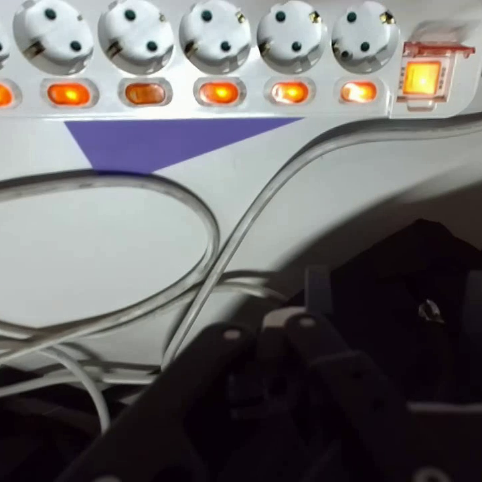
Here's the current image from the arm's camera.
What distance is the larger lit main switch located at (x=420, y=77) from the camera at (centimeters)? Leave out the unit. 29.8
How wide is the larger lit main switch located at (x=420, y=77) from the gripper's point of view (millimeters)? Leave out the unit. 22
